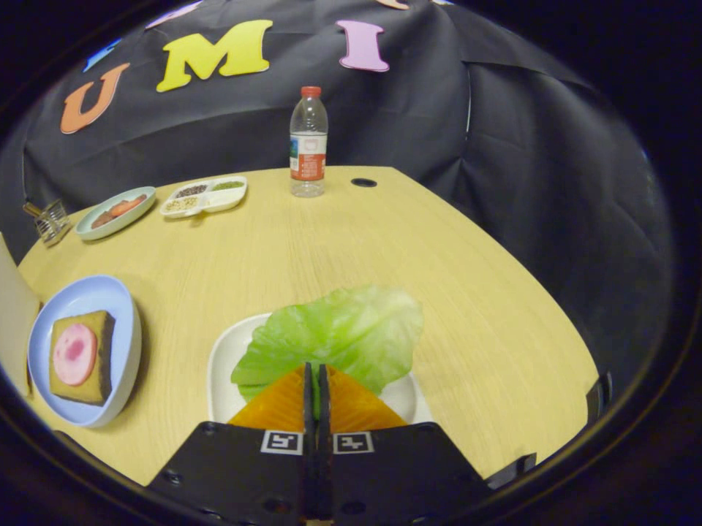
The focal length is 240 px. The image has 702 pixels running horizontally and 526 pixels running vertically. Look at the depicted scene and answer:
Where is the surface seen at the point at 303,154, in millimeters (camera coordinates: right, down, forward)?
(-73, -207, 345)

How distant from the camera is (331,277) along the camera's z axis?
24.4 cm

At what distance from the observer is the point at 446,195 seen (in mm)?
848

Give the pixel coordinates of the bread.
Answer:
(82,356)

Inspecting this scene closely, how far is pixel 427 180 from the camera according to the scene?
31.58 inches

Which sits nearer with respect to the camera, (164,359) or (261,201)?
(164,359)

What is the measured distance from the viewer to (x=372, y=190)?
1.516 ft

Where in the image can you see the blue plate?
(93, 295)

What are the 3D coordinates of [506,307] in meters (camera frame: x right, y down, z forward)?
(0.187, 0.057, 0.230)

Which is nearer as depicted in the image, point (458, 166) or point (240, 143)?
point (240, 143)

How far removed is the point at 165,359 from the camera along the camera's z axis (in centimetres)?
13.5

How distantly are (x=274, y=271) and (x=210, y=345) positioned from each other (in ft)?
0.376

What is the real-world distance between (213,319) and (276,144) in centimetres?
62.6

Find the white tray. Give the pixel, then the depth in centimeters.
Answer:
[221, 372], 13.6 centimeters

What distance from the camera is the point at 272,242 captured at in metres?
0.286

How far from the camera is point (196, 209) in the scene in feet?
1.032

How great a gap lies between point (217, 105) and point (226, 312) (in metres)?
0.673

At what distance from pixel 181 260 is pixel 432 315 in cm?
29.6

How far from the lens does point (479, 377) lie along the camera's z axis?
0.158 metres

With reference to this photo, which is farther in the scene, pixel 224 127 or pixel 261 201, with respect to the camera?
pixel 224 127
